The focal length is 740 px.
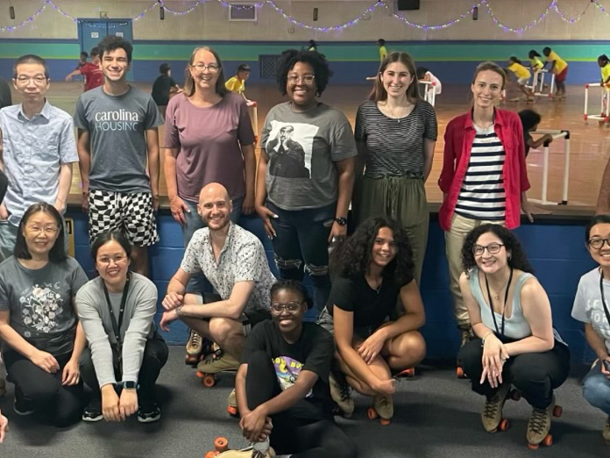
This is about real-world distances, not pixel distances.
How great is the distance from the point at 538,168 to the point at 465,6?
51.5ft

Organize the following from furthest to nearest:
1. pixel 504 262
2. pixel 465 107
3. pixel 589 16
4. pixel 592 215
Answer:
pixel 589 16 → pixel 465 107 → pixel 592 215 → pixel 504 262

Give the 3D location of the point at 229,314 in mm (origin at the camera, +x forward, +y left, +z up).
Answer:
(3159, 326, -367)

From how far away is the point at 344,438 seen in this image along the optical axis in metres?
2.67

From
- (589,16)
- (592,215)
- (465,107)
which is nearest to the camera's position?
(592,215)

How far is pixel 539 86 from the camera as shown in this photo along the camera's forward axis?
1844 cm

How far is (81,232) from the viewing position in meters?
3.89

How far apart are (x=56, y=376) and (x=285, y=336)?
3.25 ft

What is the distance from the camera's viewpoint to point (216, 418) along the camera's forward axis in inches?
124

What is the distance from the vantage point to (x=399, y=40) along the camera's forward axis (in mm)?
21723

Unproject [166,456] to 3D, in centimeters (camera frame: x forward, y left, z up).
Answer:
(282, 54, -88)

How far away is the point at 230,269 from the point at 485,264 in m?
1.08

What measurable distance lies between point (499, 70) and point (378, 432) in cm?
162

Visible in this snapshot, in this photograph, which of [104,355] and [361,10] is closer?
[104,355]

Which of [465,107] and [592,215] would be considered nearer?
[592,215]

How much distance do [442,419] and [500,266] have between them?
737 mm

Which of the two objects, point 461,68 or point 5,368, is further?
point 461,68

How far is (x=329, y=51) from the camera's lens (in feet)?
71.2

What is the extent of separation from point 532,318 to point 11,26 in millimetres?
22695

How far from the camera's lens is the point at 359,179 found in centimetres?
347

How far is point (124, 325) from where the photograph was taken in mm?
3064

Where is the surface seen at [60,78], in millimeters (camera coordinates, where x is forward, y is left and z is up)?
(22105, 7328, 4491)

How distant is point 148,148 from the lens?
359 cm
